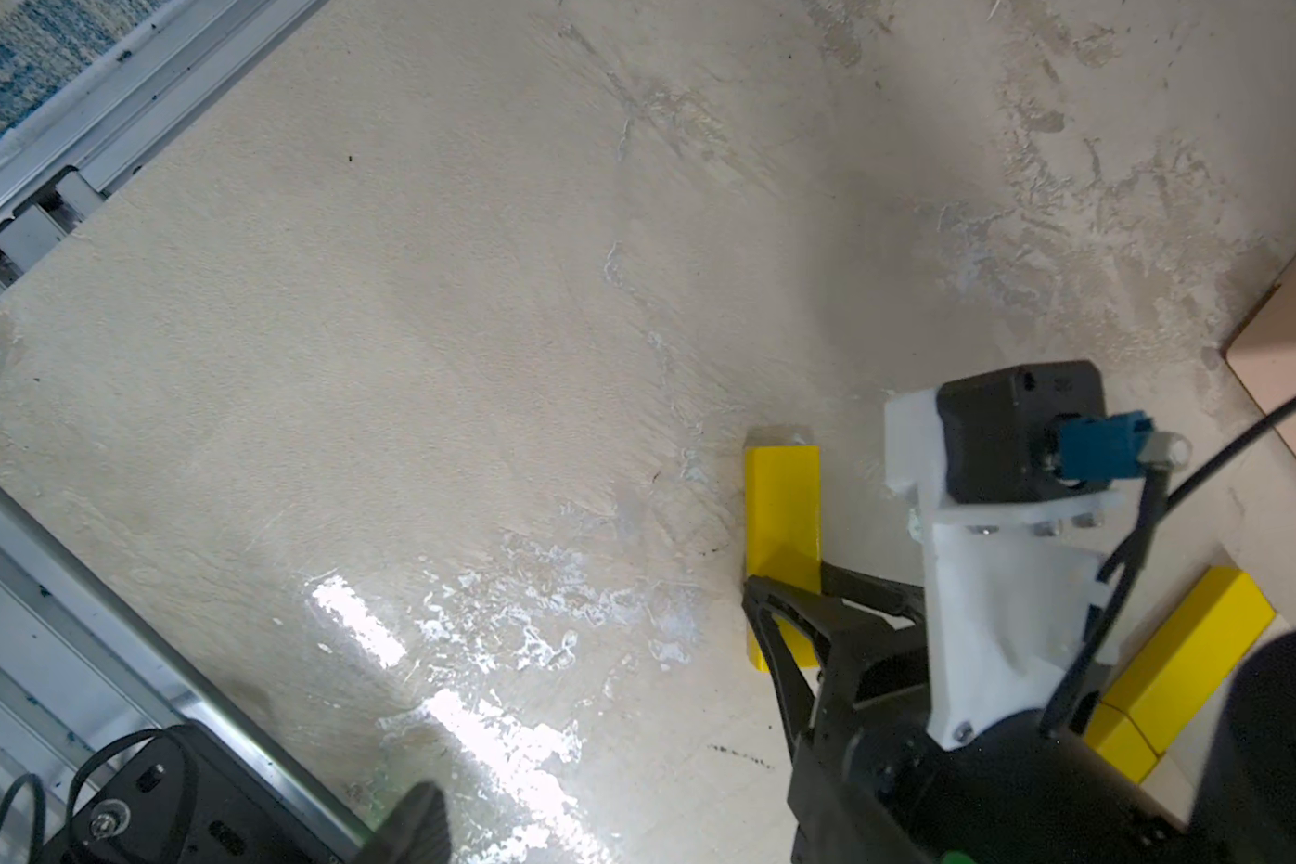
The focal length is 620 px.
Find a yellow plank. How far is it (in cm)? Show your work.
Pixel: (1207, 634)
Edges: (1133, 723), (1252, 581)
Span in the image = √((1252 − 1133)² + (723 − 581)²) = 185 px
Real span ≈ 9.0 cm
Distance = focal length × real span ÷ span in the image = 620 × 9.0 ÷ 185 = 30.2 cm
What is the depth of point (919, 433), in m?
0.162
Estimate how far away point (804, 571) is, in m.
0.261
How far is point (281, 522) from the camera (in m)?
0.244
